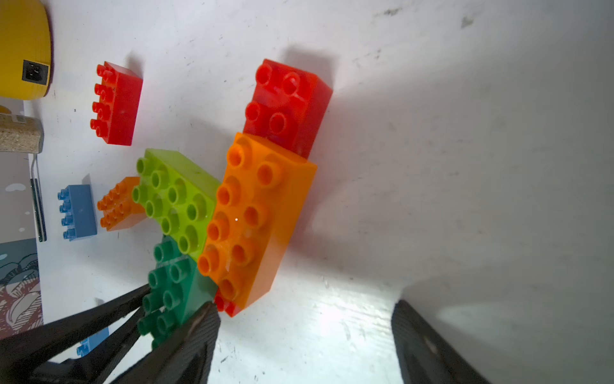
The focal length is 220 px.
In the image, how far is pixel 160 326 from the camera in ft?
0.386

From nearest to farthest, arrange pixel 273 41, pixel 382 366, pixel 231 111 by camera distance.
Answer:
1. pixel 382 366
2. pixel 273 41
3. pixel 231 111

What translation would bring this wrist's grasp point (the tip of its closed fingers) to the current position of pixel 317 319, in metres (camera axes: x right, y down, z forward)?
(0.006, 0.016, 0.024)

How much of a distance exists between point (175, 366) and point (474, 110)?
0.428 ft

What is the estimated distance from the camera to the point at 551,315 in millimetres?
73

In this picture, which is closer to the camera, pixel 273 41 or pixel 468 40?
pixel 468 40

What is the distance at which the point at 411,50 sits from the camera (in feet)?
0.294

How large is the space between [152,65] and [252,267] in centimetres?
20.4

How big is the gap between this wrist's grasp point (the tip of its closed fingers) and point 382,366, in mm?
46

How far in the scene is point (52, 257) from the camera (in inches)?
15.75

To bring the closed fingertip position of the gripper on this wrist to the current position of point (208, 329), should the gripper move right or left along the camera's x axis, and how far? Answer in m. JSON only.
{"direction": "left", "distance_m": 0.040}

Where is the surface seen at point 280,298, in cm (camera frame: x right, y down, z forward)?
(-1.5, 6.2, 13.2)

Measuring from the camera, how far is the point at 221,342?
16.3 centimetres

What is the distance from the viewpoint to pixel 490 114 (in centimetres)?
7.8

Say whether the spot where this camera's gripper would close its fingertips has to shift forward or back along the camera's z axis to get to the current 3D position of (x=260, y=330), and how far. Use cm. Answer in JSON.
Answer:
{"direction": "forward", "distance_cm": 4.6}

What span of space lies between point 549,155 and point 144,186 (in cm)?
18.2

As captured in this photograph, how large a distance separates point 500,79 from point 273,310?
5.94 inches

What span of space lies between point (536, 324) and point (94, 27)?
0.431 m

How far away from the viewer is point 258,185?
0.083 meters

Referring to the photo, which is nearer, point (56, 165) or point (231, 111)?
point (231, 111)

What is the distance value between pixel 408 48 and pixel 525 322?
10.6 cm

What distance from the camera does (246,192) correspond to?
0.087m

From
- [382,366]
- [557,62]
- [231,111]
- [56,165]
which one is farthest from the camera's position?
[56,165]

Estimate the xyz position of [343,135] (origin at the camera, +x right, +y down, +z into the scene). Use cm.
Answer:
(1.9, -2.5, 10.6)

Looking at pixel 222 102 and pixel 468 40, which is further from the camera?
pixel 222 102

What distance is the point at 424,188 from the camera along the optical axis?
0.296ft

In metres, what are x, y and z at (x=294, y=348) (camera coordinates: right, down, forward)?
(-0.007, 0.088, 0.129)
